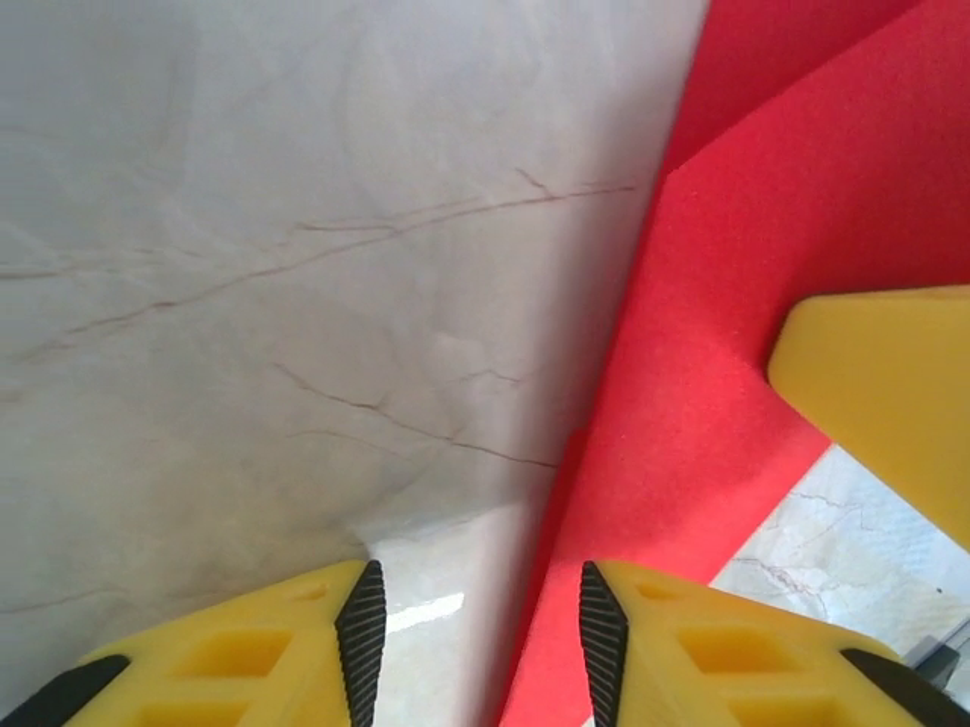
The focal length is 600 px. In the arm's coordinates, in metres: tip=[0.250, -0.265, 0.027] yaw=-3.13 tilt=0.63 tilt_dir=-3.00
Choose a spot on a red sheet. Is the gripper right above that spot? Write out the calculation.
Red sheet: at (834, 190)
Going straight down, the gripper lands at: (443, 553)
Offset right in the picture ≈ 0.054 m
Offset up in the picture ≈ 0.058 m
Picture right, in the arm's axes = (cos(yaw), sin(yaw)) = (cos(-3.13), sin(-3.13)) = (-1.000, -0.012)
Picture up, in the arm's axes = (-sin(yaw), cos(yaw)) = (0.012, -1.000)
Move = offset right * picture right + offset up * picture up = 0.054 * (-1.000, -0.012) + 0.058 * (0.012, -1.000) = (-0.053, -0.059) m
Target = tip + move = (0.250, -0.265) + (-0.053, -0.059) = (0.197, -0.324) m
Distance to move = sqrt((-0.053)^2 + (-0.059)^2) = 0.079 m
Lined up (within 0.02 m)? 0.079 >= 0.02, so no
